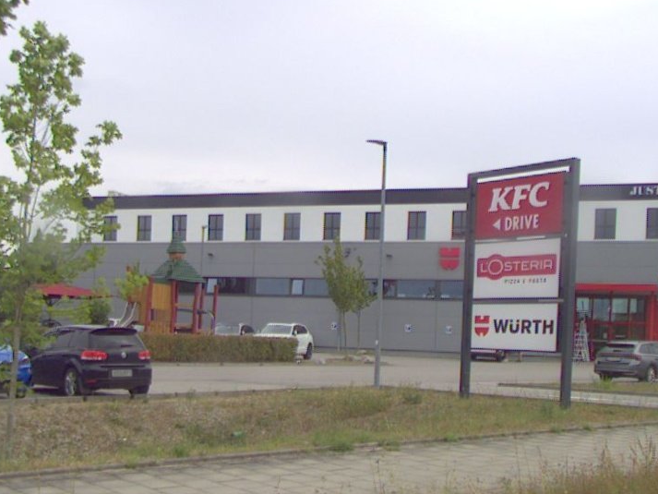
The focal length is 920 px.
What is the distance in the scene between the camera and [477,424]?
1343cm

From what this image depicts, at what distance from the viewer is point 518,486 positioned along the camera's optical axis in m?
7.87

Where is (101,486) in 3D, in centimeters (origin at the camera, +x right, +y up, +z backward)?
(-193, -195, -746)

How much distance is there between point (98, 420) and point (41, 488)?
9456mm

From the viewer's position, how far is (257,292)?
59.6 meters

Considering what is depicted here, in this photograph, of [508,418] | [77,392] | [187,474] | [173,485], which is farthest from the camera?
[77,392]

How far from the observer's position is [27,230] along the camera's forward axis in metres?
12.6

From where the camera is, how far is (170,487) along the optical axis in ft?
25.1

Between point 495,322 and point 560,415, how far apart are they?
3.61 meters

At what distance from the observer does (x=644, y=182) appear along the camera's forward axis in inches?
3253

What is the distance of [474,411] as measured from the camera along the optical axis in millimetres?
16234

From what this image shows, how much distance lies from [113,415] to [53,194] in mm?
5403

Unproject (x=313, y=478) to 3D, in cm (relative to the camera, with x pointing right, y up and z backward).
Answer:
(-15, -209, -849)

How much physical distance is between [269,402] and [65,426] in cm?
431

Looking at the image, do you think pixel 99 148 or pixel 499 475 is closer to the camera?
pixel 499 475

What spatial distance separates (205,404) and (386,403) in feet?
11.8

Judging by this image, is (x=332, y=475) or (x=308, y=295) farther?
(x=308, y=295)

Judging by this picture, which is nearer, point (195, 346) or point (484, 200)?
point (484, 200)

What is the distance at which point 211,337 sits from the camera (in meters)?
34.5

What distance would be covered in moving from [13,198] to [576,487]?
855cm

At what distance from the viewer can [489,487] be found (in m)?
7.48

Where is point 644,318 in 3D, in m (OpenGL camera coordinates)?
(18.63, -4.26, -57.17)

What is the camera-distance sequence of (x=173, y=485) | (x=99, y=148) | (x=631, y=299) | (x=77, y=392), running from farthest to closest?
(x=631, y=299), (x=77, y=392), (x=99, y=148), (x=173, y=485)
